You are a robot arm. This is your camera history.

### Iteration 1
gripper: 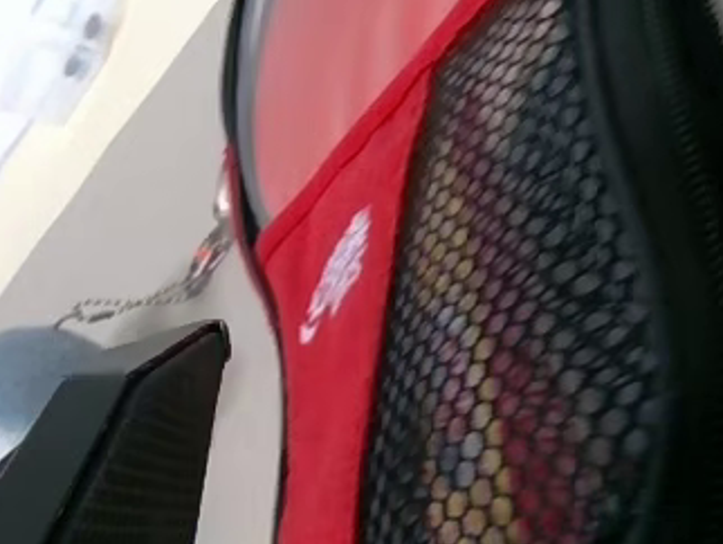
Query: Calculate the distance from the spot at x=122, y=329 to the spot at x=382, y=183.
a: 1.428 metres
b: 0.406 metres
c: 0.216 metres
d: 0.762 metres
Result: c

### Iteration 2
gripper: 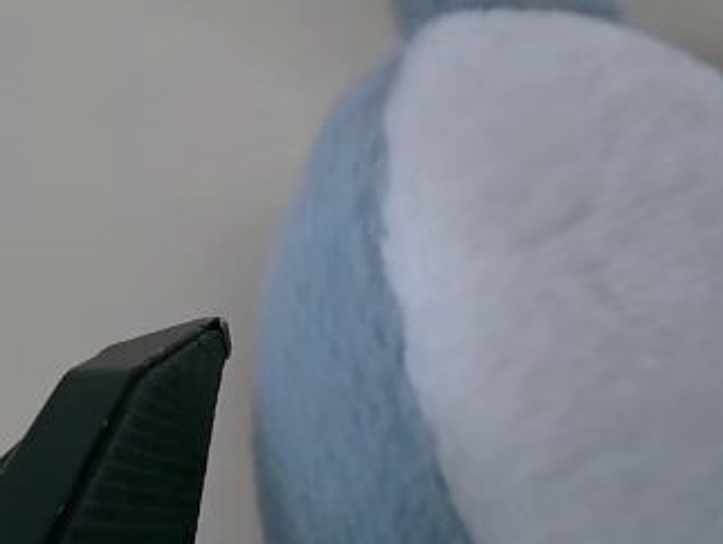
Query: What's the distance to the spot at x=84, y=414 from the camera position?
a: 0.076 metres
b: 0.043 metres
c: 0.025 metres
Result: a
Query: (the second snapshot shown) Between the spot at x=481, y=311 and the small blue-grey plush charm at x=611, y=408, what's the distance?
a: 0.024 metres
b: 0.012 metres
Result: b
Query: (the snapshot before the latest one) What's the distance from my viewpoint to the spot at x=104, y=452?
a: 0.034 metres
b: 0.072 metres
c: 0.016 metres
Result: b
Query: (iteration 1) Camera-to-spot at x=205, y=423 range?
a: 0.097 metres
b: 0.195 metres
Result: a
